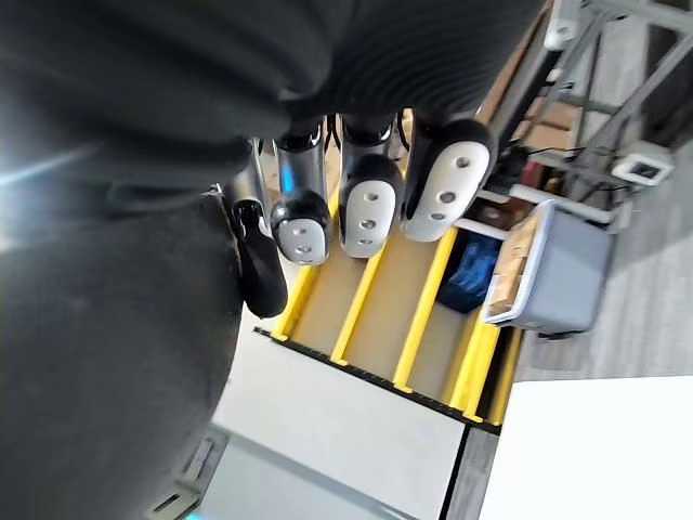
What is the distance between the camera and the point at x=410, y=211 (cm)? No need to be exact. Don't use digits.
ten centimetres
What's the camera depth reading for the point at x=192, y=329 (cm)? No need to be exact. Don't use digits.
seven centimetres
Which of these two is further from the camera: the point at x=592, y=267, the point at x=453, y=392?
the point at x=453, y=392
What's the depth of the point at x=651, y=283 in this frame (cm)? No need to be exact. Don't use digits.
ninety-seven centimetres
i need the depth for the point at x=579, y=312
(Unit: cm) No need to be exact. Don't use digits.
one hundred fifteen centimetres
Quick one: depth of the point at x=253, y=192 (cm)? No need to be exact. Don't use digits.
ten centimetres
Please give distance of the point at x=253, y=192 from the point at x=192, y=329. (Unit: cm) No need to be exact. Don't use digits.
five centimetres
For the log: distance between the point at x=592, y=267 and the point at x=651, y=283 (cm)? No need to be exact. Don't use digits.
twenty-one centimetres
